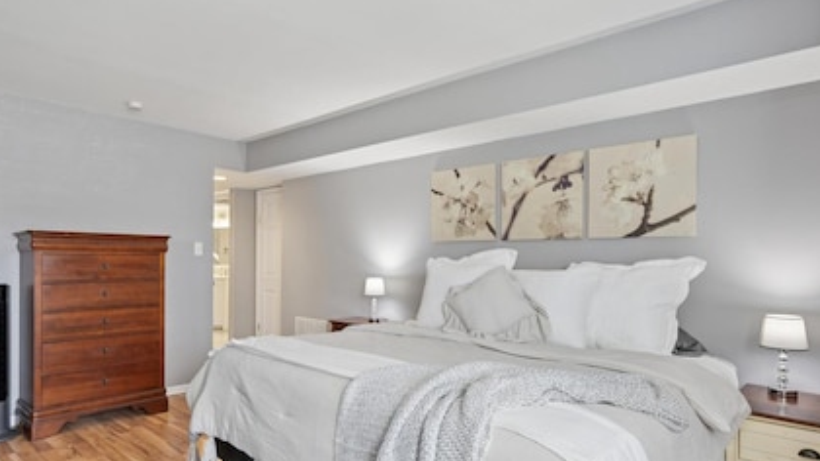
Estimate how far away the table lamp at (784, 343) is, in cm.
239.1
